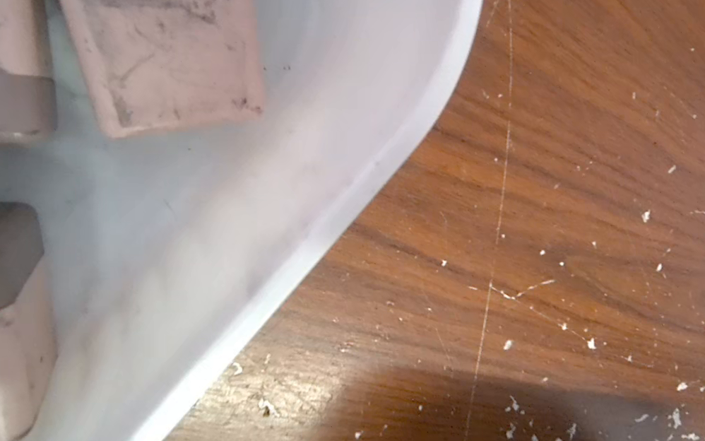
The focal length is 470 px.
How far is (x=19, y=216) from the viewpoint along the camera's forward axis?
0.120 m

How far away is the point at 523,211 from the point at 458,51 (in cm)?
11.9

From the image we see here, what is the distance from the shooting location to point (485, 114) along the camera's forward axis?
180 mm

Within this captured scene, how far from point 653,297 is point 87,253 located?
26.5cm

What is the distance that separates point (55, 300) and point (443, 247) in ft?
0.436

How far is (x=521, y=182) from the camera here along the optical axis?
0.196 m

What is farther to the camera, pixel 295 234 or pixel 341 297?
pixel 341 297

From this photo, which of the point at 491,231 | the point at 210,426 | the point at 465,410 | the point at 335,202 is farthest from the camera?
the point at 465,410

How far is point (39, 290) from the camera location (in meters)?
0.126

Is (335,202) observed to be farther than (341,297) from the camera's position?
No

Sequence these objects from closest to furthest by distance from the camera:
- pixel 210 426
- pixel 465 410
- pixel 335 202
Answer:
1. pixel 335 202
2. pixel 210 426
3. pixel 465 410

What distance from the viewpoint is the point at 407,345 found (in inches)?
7.79

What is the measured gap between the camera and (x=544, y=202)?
204mm

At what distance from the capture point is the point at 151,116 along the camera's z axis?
0.113 m

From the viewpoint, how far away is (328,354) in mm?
185

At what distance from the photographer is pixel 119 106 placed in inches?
4.35

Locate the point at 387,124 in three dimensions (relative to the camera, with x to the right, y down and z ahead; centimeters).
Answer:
(0.8, -1.9, 10.3)

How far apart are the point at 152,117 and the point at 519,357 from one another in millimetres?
189

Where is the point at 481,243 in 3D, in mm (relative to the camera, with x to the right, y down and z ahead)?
(54, 9, 197)

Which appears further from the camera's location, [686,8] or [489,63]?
[686,8]

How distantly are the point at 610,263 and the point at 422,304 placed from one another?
106 mm

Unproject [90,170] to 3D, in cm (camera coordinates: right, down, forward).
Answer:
(-7.3, -1.3, 13.6)
